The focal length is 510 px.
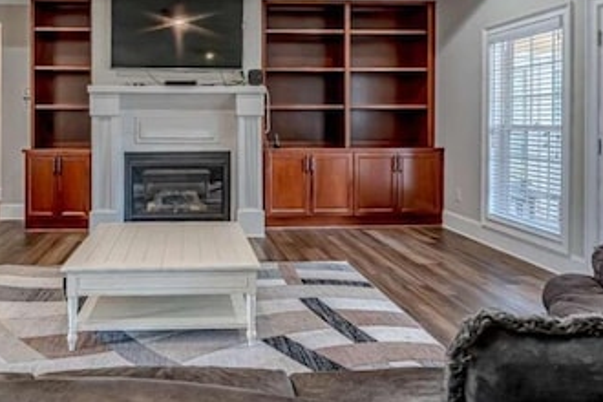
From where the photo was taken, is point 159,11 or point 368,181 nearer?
point 159,11

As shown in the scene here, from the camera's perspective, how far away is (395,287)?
378cm

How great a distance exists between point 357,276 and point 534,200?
172 centimetres

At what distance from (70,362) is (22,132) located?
3.91m

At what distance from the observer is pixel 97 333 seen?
8.85ft

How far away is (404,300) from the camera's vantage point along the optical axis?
11.6ft

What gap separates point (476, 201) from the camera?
5385 mm

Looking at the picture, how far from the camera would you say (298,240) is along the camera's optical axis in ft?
16.5

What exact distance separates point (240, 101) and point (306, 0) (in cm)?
144

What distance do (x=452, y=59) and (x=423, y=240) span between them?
1925mm

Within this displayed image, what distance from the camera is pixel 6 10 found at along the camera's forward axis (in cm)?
509

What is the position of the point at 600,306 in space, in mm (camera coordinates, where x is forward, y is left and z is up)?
(2159, -1056, -357)

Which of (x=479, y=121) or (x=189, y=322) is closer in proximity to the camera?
(x=189, y=322)

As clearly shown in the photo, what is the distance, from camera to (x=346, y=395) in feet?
4.17

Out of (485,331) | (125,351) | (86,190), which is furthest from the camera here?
(86,190)

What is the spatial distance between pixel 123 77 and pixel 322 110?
228 cm

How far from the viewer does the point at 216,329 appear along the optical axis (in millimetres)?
2874

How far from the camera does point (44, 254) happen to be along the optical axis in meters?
4.15

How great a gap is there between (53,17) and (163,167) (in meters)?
2.19

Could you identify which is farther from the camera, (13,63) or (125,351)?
(13,63)

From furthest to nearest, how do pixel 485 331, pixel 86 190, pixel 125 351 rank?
pixel 86 190
pixel 125 351
pixel 485 331

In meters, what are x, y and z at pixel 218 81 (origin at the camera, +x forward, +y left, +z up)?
(5.11, 0.87, 1.24)

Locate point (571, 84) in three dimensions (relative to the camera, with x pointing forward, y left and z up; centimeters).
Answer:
(411, -195, 89)
